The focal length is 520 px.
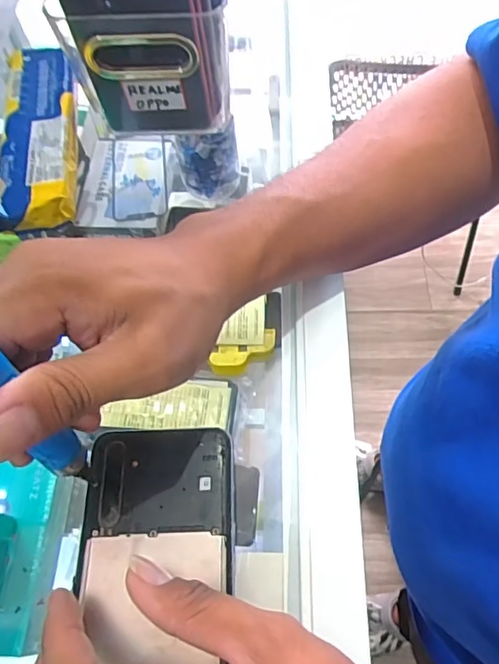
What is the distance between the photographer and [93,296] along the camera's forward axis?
19.4 cm

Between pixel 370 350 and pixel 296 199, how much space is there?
1.25 m

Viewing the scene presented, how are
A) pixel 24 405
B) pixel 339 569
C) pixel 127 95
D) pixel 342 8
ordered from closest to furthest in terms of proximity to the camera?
pixel 24 405 → pixel 339 569 → pixel 127 95 → pixel 342 8

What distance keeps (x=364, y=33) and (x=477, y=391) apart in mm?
1448

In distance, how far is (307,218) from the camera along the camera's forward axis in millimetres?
266

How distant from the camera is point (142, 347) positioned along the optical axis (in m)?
0.20

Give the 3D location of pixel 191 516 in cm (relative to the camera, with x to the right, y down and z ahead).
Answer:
(-2.8, 9.0, 25.5)

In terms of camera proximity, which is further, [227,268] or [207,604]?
[227,268]

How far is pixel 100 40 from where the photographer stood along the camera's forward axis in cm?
30.7

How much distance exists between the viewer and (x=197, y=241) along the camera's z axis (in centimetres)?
24.6

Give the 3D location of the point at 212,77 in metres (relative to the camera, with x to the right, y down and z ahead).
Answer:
(-0.024, -0.163, 0.337)

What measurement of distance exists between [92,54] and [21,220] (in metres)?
0.11

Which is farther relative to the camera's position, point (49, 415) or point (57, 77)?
point (57, 77)

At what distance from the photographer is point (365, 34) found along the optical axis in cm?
141.5

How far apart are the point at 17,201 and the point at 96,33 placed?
11.2 centimetres

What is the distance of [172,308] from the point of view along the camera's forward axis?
209 millimetres

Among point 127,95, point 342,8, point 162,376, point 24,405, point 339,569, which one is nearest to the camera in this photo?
point 24,405

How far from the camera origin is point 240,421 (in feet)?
1.78

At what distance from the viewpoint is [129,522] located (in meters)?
0.25

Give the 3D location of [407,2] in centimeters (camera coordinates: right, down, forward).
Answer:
(38.3, -79.6, 126.3)

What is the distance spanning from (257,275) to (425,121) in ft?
0.47

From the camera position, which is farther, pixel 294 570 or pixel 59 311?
pixel 294 570

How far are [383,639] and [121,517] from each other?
1055 mm
